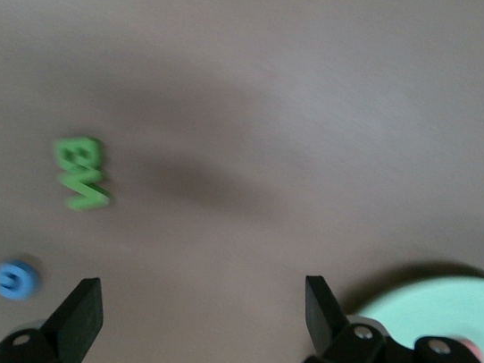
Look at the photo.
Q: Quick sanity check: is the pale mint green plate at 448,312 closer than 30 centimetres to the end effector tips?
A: Yes
